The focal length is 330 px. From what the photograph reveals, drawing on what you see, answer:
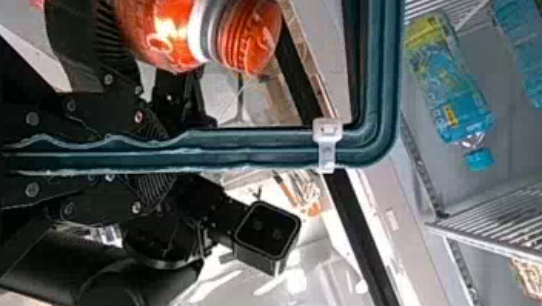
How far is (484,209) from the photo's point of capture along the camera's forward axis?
1.602 ft

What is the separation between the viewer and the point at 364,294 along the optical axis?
60.5cm

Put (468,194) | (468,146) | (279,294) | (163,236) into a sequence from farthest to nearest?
(279,294) > (468,194) > (468,146) > (163,236)

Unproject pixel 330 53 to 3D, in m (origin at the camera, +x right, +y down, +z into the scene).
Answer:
(0.104, -0.174, 0.578)

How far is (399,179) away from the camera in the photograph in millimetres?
550

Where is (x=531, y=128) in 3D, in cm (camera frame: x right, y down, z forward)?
(44.8, -4.2, 55.2)

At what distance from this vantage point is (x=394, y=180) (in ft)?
1.805

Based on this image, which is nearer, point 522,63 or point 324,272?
point 522,63

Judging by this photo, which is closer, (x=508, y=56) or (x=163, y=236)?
(x=163, y=236)

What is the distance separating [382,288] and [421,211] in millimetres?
142

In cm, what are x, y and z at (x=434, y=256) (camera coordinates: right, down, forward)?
(27.1, 17.1, 53.6)

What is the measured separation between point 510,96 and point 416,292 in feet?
1.225

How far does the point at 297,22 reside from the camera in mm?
595

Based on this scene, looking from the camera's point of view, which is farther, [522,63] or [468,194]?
[468,194]

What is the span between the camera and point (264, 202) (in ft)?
0.933

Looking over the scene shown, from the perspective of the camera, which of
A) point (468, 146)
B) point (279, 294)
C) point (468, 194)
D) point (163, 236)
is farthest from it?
point (279, 294)

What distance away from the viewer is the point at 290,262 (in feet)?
2.140

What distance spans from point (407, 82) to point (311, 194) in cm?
26.2

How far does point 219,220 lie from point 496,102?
1.757ft

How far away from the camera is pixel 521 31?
16.45 inches

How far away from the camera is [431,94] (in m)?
0.419

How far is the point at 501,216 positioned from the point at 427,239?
13.2 cm

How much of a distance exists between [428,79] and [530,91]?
14.0cm
